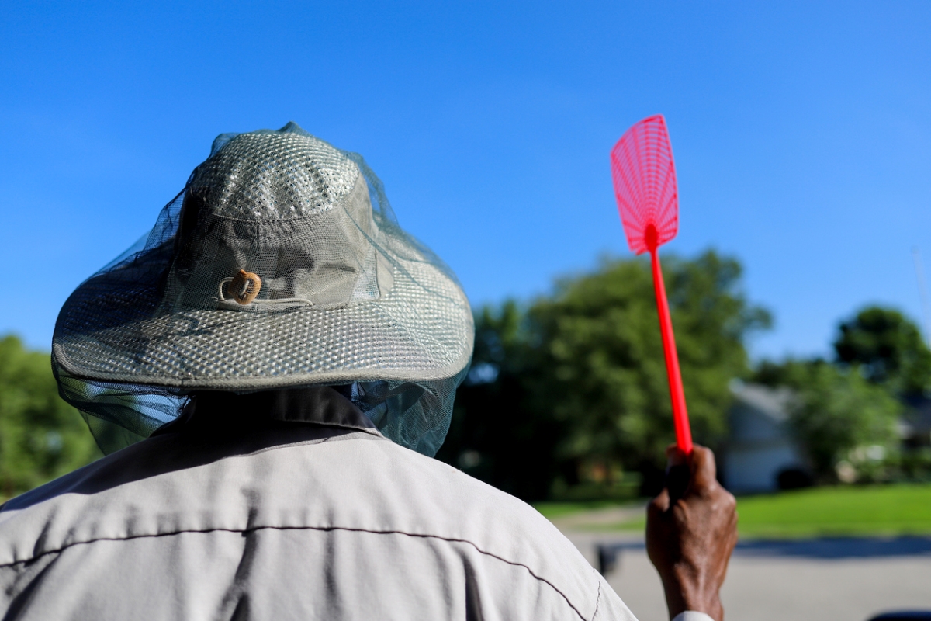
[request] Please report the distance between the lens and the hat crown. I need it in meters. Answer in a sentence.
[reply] The hat crown sits about 0.870 metres away.
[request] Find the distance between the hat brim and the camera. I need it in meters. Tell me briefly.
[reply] 0.823 metres or so.
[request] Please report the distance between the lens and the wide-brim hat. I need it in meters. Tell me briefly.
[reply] Somewhere near 0.855 metres.
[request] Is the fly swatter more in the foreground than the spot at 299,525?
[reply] No
